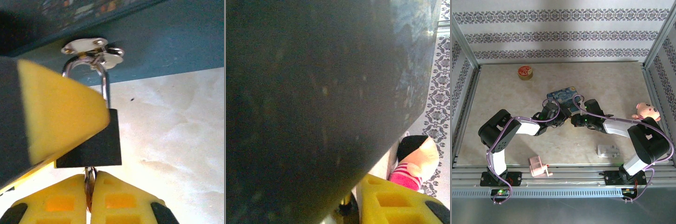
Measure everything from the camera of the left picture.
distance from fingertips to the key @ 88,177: 12 millimetres.
